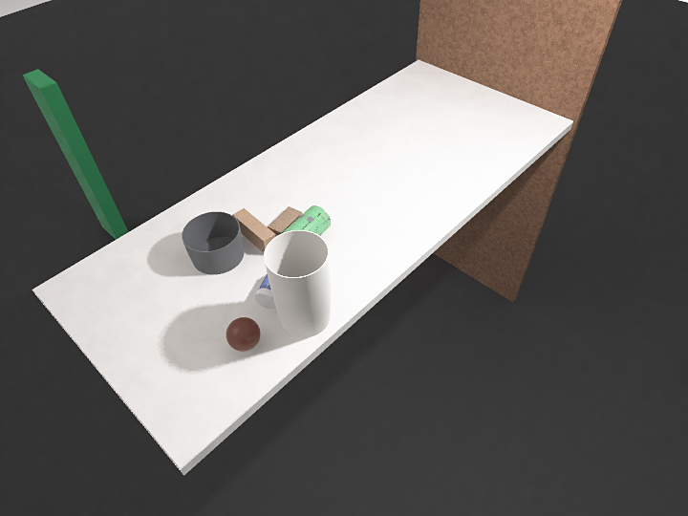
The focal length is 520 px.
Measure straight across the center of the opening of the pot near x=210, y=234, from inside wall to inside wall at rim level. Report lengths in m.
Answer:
0.124
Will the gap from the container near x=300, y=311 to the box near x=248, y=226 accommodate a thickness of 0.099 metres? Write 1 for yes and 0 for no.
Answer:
1
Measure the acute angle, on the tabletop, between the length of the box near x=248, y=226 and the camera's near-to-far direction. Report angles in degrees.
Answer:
41
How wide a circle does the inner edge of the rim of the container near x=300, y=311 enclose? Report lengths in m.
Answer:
0.114
